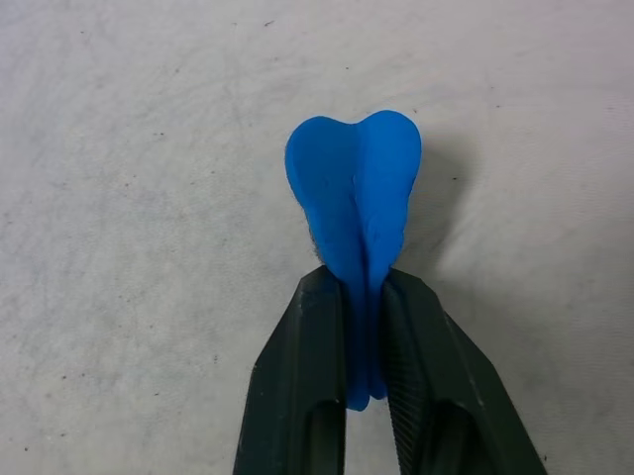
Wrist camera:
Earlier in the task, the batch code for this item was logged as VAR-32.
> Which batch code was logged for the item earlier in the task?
VAR-32
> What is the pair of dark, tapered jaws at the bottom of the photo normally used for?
Gripping and holding objects
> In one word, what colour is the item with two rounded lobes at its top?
Blue
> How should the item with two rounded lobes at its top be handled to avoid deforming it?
Gently, without squeezing hard
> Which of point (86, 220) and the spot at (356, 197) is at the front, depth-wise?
spot at (356, 197)
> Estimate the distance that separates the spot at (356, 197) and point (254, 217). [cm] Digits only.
4
